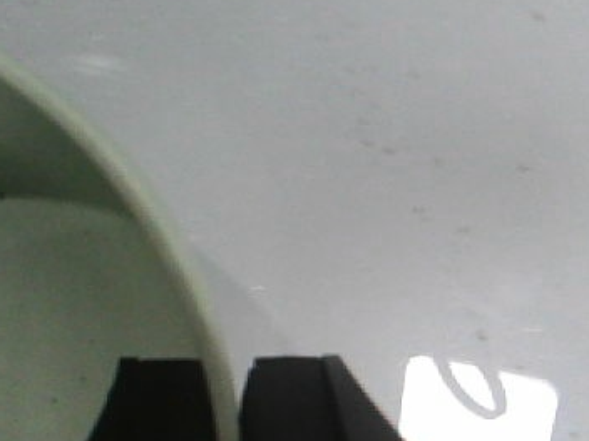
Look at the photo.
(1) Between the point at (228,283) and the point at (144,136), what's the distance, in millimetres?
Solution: About 38 millimeters.
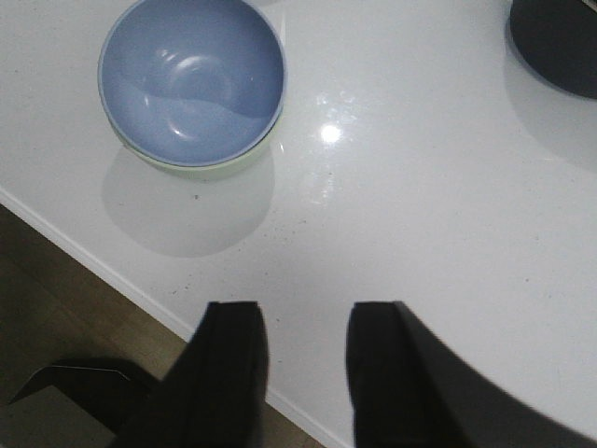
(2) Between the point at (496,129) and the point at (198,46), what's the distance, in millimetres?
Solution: About 272 millimeters.
